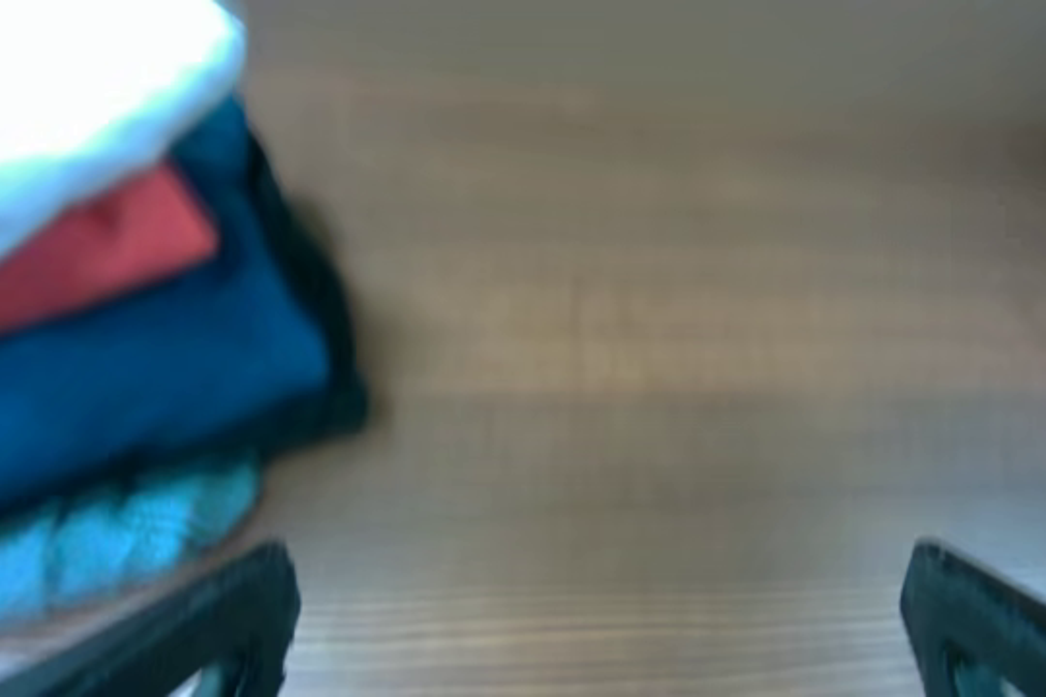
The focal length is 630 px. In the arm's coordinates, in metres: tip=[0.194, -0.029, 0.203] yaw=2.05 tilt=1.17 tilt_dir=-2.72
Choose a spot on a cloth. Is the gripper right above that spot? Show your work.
Cloth: at (128, 239)
Spot straight below the gripper: below the picture
Offset right in the picture ≈ -0.171 m
Offset up in the picture ≈ 0.148 m
Picture right, in the arm's axes = (cos(yaw), sin(yaw)) = (cos(2.05), sin(2.05)) = (-0.461, 0.887)
Picture up, in the arm's axes = (-sin(yaw), cos(yaw)) = (-0.887, -0.461)
Move = offset right × picture right + offset up × picture up = -0.171 × (-0.461, 0.887) + 0.148 × (-0.887, -0.461) = (-0.052, -0.220) m
New position = tip + move = (0.194, -0.029) + (-0.052, -0.220) = (0.142, -0.249) m
Distance to move = √((-0.052)² + (-0.220)²) = 0.226 m
Lined up (within 0.02 m)? 0.226 ≥ 0.02, so no
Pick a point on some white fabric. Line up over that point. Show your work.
White fabric: at (111, 70)
Spot straight below the gripper: below the picture
Offset right in the picture ≈ -0.184 m
Offset up in the picture ≈ 0.197 m
Picture right, in the arm's axes = (cos(yaw), sin(yaw)) = (cos(2.05), sin(2.05)) = (-0.461, 0.887)
Picture up, in the arm's axes = (-sin(yaw), cos(yaw)) = (-0.887, -0.461)
Move = offset right × picture right + offset up × picture up = -0.184 × (-0.461, 0.887) + 0.197 × (-0.887, -0.461) = (-0.090, -0.254) m
New position = tip + move = (0.194, -0.029) + (-0.090, -0.254) = (0.104, -0.283) m
Distance to move = √((-0.090)² + (-0.254)²) = 0.269 m
Lined up before moving (within 0.02 m)? 0.269 ≥ 0.02, so no
